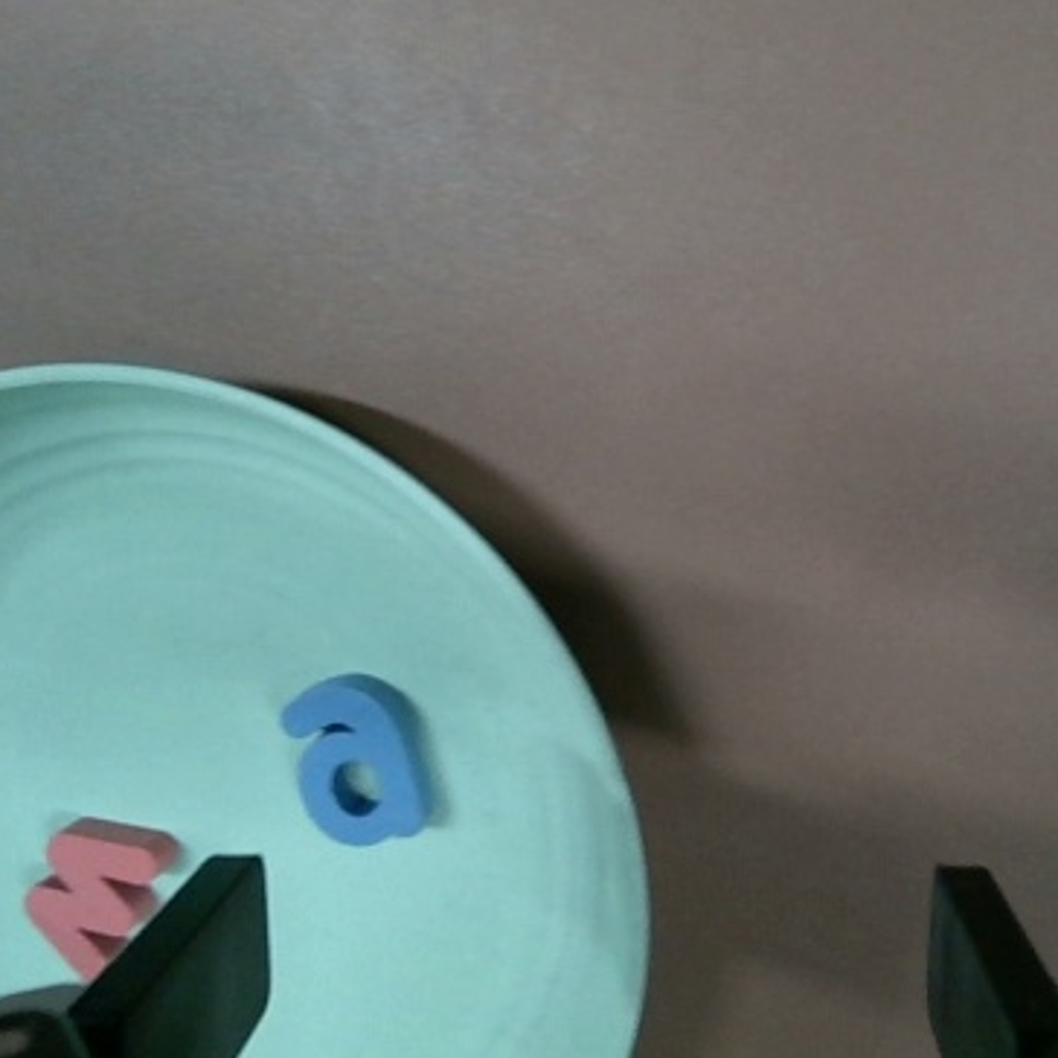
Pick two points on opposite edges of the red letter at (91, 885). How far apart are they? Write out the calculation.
Physical size ≈ 3.2 cm
Edges: (46, 941), (139, 829)
Apparent size = √((139 − 46)² + (941 − 829)²) = 146 px
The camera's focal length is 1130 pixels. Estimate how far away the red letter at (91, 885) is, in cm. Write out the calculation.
Distance from the camera = focal length × physical size / apparent size = 1130 × 3.2 / 146 = 24.8 cm
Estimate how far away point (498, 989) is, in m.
0.232
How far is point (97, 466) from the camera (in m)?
0.224
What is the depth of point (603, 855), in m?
0.210
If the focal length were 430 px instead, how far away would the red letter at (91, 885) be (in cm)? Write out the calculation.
Distance from the camera = focal length × physical size / apparent size = 430 × 3.2 / 146 = 9.4 cm
